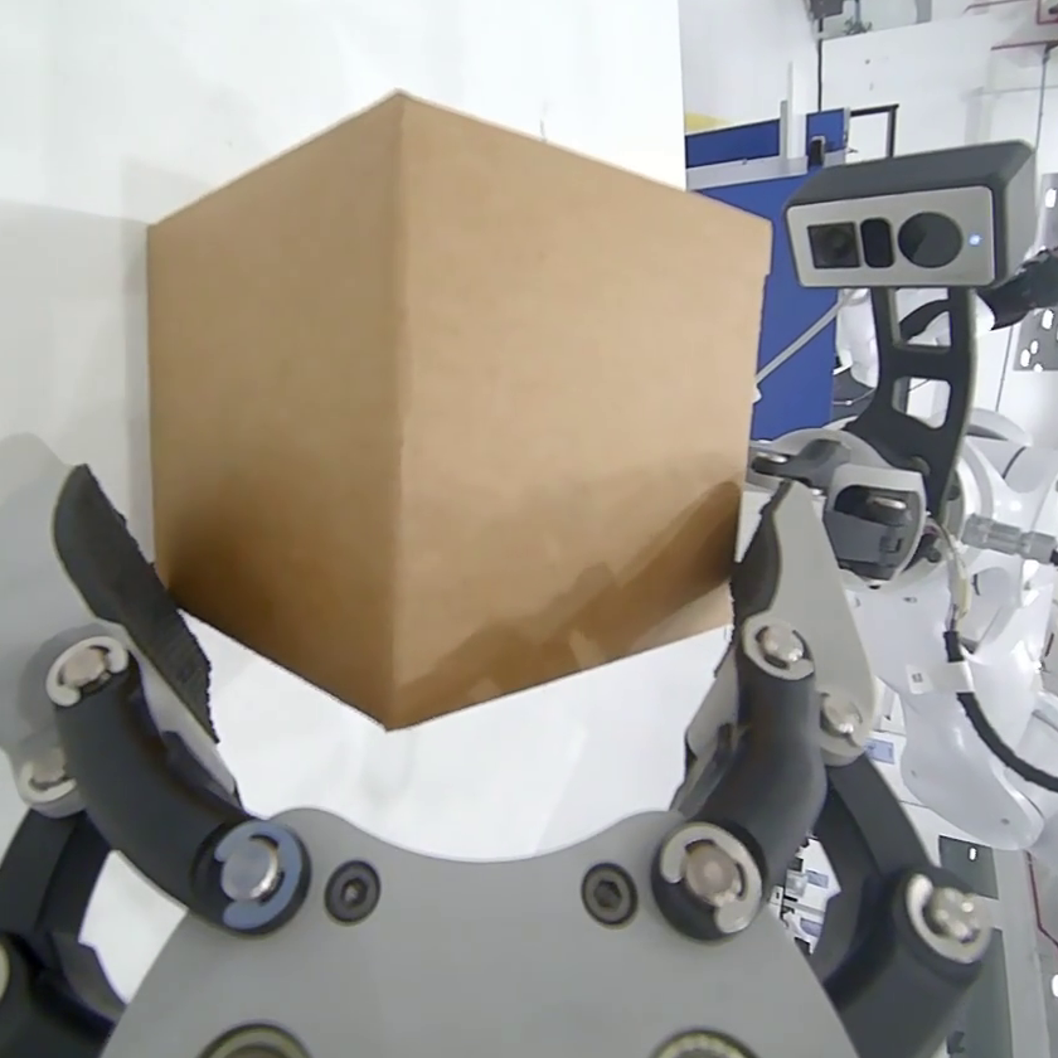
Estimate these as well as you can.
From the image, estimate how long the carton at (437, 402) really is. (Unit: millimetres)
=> 125 mm.
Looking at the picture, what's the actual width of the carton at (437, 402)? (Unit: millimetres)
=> 87 mm.
